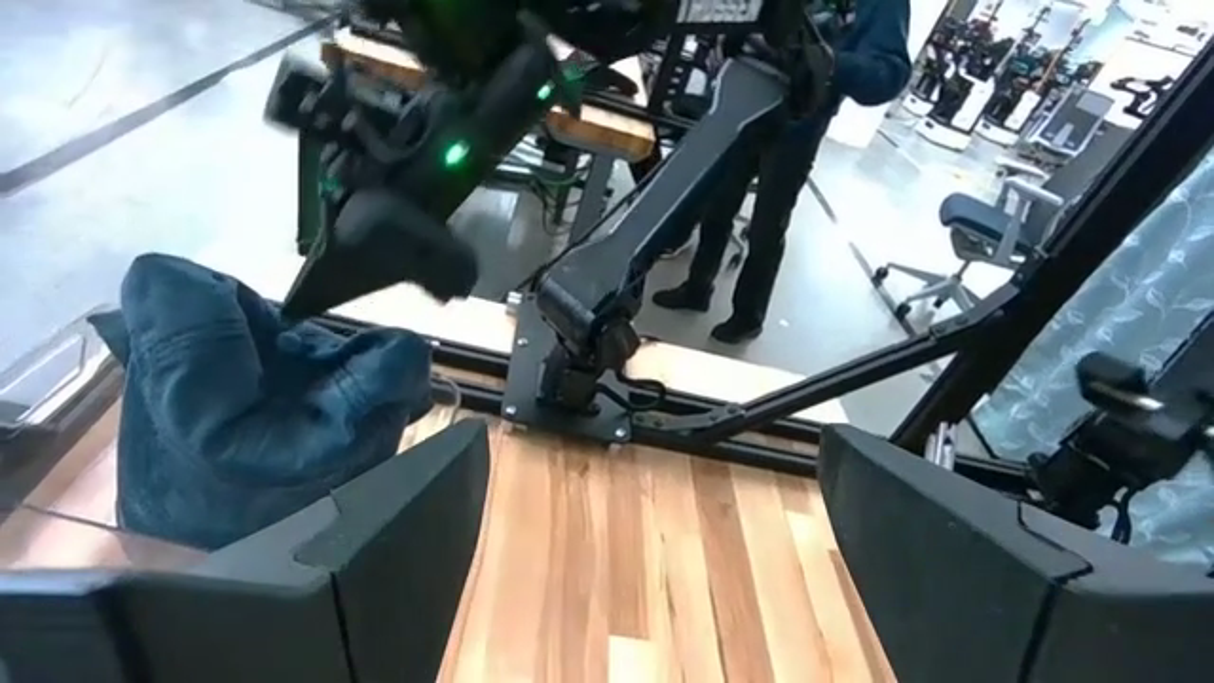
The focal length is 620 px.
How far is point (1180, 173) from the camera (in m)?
0.455
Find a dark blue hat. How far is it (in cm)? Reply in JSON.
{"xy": [272, 406], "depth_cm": 37.7}
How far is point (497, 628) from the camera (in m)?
0.438
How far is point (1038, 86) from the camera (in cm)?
435.4
